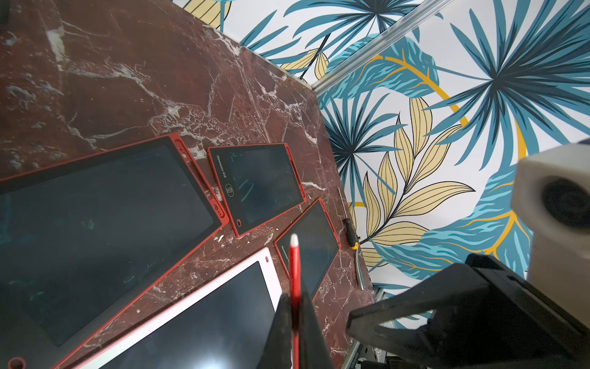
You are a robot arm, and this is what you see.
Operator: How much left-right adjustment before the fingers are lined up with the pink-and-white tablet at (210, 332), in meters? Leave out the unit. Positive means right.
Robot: -0.104
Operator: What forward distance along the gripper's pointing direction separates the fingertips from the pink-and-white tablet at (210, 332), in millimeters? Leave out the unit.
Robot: 87
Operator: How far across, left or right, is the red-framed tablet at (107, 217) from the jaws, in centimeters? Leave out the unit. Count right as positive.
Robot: -19.2
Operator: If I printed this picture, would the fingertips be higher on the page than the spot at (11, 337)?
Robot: yes
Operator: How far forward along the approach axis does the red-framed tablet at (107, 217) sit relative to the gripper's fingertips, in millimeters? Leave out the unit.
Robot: 112
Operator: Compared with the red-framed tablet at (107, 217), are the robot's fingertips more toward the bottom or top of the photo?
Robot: bottom
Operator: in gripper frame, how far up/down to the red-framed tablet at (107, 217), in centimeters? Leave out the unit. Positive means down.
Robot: 3.6
